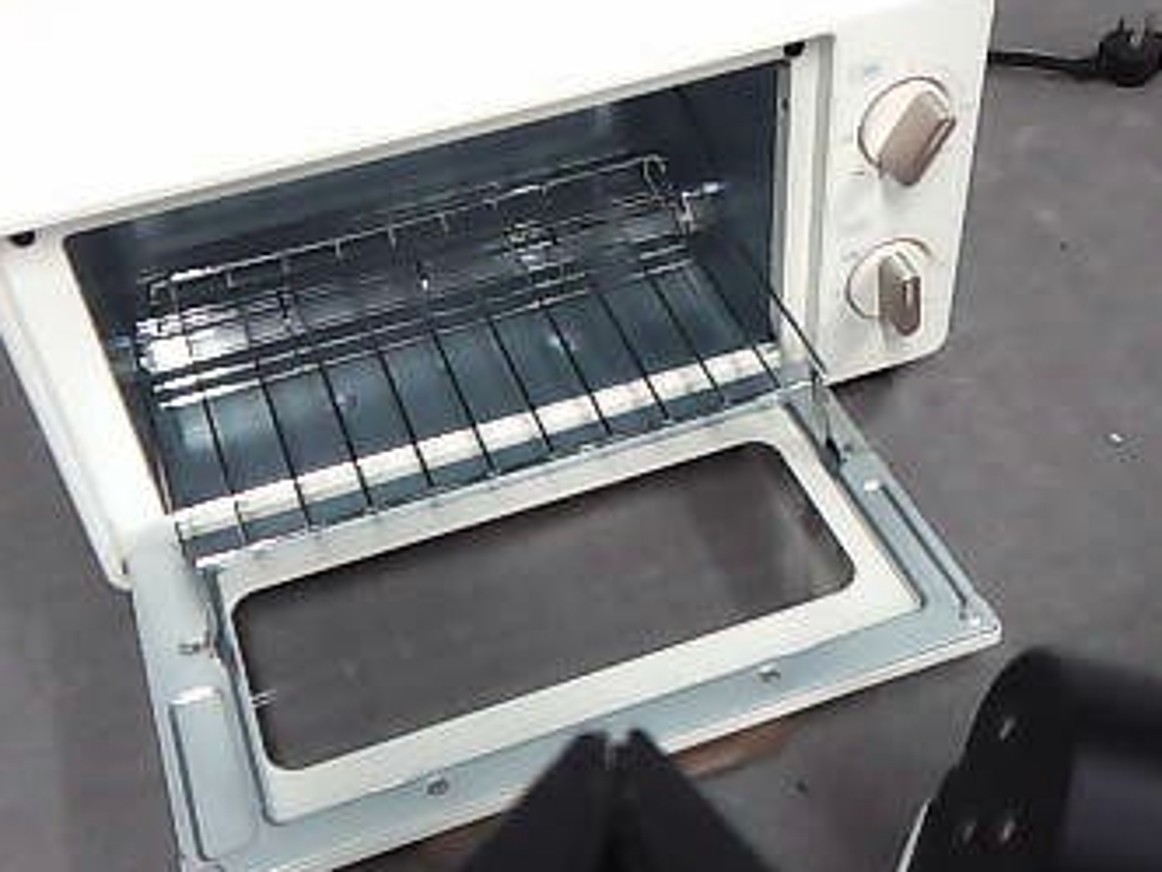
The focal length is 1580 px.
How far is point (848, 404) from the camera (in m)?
0.70
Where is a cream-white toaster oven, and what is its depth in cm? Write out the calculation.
Pixel: (463, 12)
Edges: (46, 433), (981, 116)
Span in pixels = sqrt((981 - 46)^2 + (433 - 116)^2) = 987 px
Actual span ≈ 35.7 cm
Distance = focal length * actual span / span in pixels = 1580 * 35.7 / 987 = 57.1 cm
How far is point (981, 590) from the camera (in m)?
0.63
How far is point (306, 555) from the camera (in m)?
0.62
